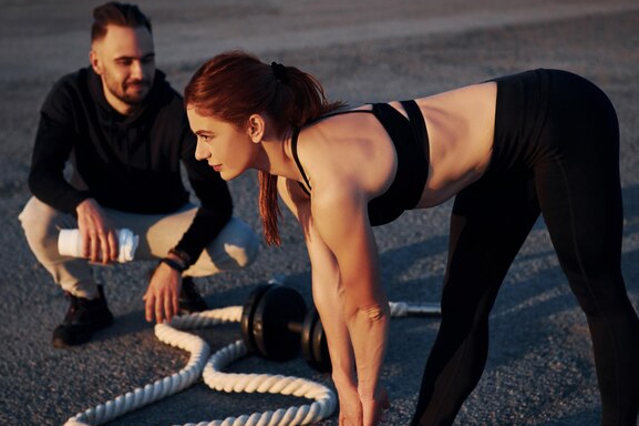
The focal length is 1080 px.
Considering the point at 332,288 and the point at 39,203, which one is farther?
the point at 39,203

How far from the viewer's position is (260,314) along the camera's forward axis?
4.61 meters

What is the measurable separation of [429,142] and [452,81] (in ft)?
21.7

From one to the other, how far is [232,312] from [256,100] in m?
2.13

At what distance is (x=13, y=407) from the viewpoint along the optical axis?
14.7ft

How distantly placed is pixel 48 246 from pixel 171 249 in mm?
583

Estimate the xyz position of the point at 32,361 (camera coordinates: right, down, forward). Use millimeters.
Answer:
(-1304, 672, 4899)

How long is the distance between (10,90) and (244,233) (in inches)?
230

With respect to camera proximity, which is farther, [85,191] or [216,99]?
[85,191]

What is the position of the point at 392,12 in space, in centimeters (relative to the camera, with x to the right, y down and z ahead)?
(92, -253, 1367)

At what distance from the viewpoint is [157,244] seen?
5.24m

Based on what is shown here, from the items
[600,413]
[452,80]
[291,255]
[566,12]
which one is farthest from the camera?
[566,12]

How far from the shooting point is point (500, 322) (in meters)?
5.08

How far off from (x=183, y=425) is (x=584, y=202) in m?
1.79

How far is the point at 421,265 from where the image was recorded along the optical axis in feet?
19.2

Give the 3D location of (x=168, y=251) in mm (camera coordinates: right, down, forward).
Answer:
(-704, 179, 5042)

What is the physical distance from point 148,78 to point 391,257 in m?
1.77

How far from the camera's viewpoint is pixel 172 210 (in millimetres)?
5347

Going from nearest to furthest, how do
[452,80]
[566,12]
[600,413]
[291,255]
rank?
[600,413] → [291,255] → [452,80] → [566,12]

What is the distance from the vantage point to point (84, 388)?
4616 mm

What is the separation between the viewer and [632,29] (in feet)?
38.8

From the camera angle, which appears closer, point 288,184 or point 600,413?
point 288,184

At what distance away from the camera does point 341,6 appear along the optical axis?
1434cm
